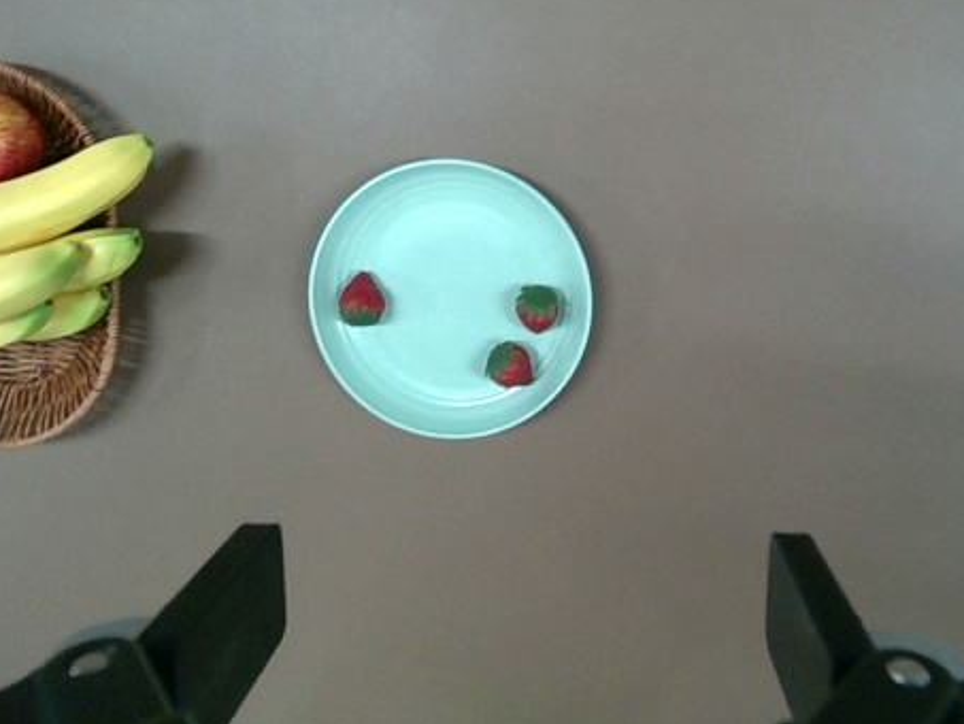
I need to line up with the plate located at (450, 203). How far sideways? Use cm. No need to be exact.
8 centimeters left.

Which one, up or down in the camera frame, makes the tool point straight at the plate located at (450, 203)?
Up.

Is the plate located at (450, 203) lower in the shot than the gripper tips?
No.

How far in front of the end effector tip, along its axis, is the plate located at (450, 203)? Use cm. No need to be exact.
43 centimeters.

